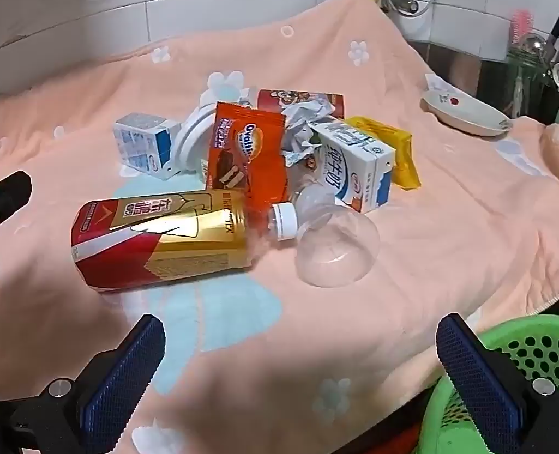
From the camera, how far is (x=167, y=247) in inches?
9.14

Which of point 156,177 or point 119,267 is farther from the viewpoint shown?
point 156,177

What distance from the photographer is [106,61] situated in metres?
0.474

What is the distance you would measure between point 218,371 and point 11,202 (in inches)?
6.43

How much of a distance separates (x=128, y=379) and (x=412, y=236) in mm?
277

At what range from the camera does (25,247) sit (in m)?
0.296

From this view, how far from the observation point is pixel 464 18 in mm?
563

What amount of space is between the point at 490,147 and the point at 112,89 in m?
0.638

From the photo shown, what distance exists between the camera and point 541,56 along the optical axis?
453 millimetres

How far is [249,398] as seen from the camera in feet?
0.660

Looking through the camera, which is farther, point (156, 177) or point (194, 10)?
point (194, 10)

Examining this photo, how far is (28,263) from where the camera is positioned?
0.277 meters

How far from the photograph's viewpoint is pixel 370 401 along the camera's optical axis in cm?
25.4

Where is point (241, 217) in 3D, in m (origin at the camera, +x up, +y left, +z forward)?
(0.007, 0.028, 0.241)

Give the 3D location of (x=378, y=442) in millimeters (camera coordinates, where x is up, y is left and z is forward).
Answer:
(-305, -135, 386)

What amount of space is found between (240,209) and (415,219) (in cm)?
18.1

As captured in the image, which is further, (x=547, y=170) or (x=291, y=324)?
(x=547, y=170)

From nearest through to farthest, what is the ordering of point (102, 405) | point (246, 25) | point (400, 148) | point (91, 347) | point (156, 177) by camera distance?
point (102, 405) → point (91, 347) → point (400, 148) → point (156, 177) → point (246, 25)

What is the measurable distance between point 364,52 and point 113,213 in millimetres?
506

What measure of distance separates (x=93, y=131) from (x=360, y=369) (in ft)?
1.770

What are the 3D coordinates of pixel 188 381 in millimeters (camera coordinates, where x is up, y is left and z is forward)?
(-103, 62, 201)

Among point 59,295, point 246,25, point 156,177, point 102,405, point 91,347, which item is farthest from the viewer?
point 246,25

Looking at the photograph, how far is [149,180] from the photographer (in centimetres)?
39.2
